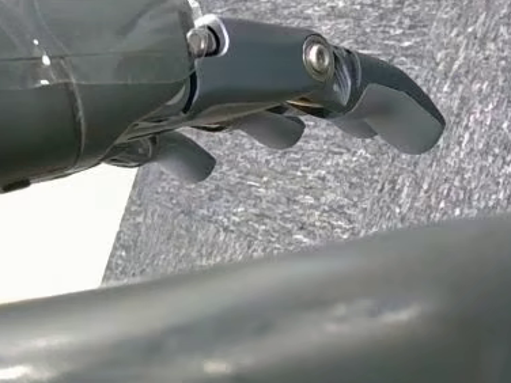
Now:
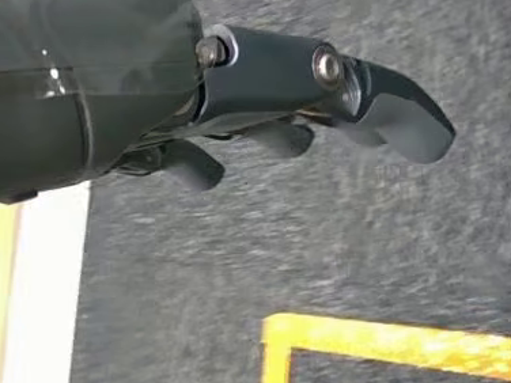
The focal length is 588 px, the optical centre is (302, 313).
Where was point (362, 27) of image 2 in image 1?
[462, 36]
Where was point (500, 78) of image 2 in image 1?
out of view
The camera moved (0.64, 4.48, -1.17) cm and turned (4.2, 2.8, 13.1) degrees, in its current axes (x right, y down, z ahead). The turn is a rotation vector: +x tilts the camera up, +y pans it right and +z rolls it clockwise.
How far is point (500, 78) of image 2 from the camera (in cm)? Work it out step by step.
In image 1: out of view, so can't triangulate
Estimated depth ≈ 54.1 cm
